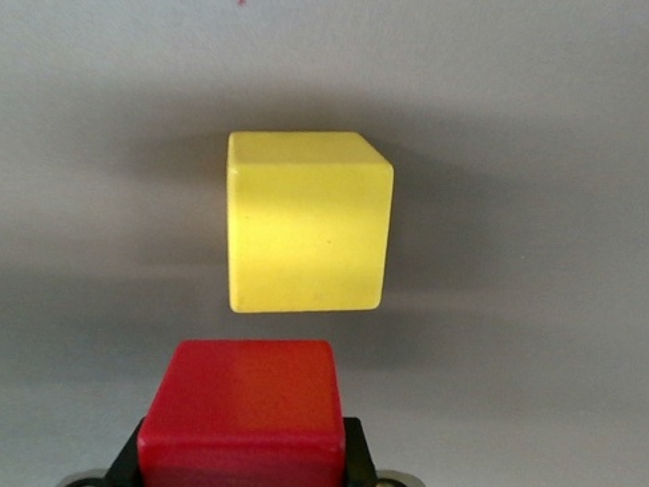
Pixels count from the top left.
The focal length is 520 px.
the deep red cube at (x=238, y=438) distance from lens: 0.12 m
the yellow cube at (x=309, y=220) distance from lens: 0.15 m
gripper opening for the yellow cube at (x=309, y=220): 0.05 m
